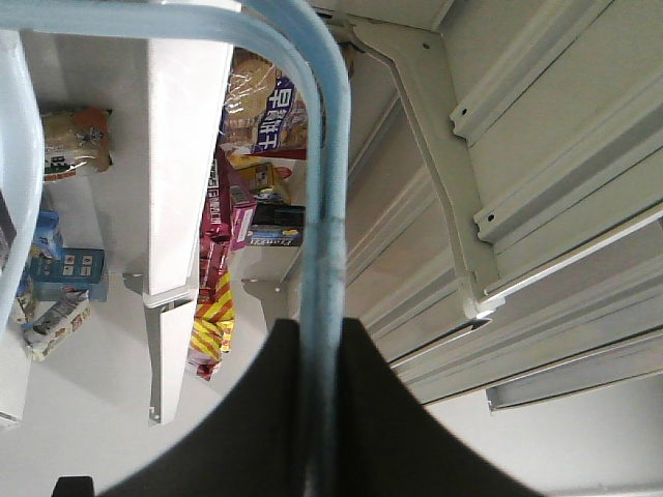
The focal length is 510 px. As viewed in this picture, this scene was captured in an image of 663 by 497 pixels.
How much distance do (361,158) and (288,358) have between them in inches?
30.01

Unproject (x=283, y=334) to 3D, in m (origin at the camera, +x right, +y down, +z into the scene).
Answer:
(-0.008, 0.023, 0.106)

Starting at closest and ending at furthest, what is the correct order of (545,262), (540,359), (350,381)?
(350,381), (545,262), (540,359)

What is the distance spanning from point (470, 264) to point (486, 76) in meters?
0.180

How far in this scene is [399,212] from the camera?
27.41 inches

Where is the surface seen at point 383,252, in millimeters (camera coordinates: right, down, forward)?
(92, 39, 760)

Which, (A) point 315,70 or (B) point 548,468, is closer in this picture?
(A) point 315,70

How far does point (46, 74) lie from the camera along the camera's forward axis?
0.666 m

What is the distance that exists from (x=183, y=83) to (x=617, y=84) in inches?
11.87

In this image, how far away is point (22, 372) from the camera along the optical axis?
106.7 cm

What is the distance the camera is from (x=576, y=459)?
1.489 meters

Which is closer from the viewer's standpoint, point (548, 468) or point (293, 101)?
point (293, 101)

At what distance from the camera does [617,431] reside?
1554 mm

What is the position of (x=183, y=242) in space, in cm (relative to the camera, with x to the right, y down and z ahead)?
(-9.4, 1.1, 34.4)

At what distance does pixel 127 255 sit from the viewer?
3.863 ft

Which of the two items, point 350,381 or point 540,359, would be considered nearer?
point 350,381

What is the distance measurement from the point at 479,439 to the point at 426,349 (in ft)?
3.237

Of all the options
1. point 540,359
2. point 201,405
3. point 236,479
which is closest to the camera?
point 236,479

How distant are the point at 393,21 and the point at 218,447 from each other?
617 mm

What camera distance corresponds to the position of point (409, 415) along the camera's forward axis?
0.080 metres

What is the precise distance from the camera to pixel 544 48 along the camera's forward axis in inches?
16.74

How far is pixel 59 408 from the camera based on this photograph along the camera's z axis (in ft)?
4.127

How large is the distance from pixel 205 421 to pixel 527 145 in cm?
43.0
